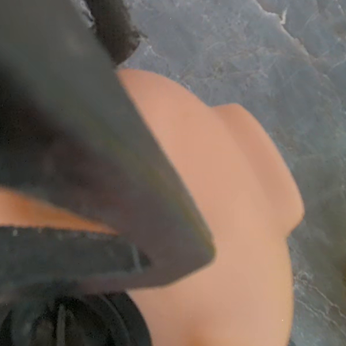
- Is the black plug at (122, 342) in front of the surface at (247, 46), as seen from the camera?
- Yes.
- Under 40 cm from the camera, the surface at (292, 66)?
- Yes.
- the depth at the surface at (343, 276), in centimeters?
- 25.1 cm.
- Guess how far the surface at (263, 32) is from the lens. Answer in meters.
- 0.208 m.
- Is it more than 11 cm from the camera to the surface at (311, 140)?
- Yes.
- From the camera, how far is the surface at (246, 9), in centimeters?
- 20.3 cm.
